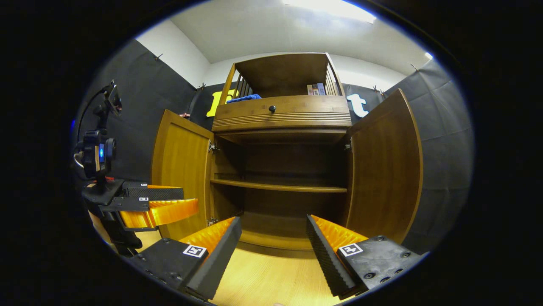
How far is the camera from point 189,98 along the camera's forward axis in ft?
3.58

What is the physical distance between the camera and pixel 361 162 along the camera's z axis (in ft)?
1.08

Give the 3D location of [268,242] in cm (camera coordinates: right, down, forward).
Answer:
(-1.6, 41.4, 47.3)

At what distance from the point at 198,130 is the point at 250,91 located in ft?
2.52

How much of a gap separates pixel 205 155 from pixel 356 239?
53.9 centimetres

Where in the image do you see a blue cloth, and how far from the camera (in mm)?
(244, 98), 595 mm

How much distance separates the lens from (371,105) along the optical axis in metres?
0.94

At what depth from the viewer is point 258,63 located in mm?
684

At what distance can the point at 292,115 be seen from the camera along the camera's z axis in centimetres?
47.0

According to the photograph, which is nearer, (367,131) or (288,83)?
(367,131)

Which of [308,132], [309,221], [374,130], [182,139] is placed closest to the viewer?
[309,221]

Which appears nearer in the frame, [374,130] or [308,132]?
[374,130]

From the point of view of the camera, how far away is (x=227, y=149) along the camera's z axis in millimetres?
640

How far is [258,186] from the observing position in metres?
0.46

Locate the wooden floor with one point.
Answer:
(271, 280)

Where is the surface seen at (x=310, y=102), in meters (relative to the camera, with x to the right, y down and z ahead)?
(0.143, -0.230, 0.464)

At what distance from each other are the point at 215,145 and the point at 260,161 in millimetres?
339

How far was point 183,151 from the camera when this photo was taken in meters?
0.38

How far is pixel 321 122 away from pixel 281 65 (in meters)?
0.60

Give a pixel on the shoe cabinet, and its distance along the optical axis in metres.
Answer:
(280, 170), 0.787 metres
